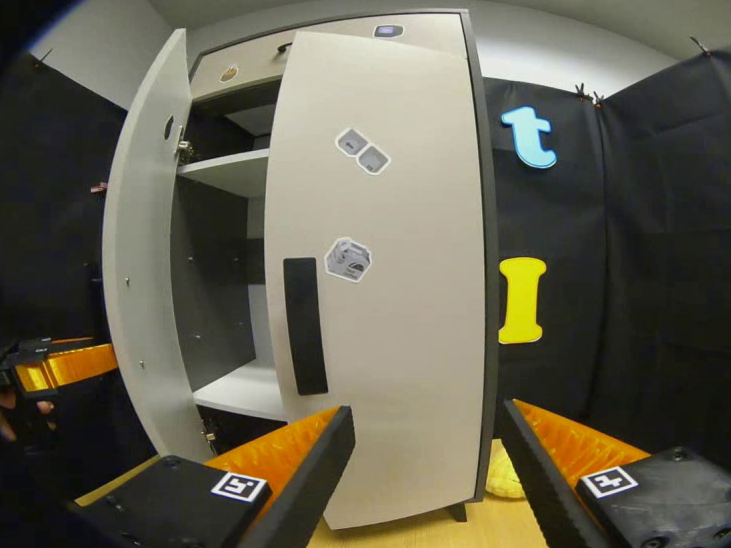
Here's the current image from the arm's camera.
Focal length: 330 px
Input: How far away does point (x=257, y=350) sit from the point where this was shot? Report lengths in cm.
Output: 74.7 cm
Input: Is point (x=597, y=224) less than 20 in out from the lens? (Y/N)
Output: N
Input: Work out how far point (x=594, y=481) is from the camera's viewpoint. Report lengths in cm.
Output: 5.3 cm
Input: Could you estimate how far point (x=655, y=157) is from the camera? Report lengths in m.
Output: 0.663 m
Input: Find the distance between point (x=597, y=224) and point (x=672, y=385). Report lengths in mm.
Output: 723 mm
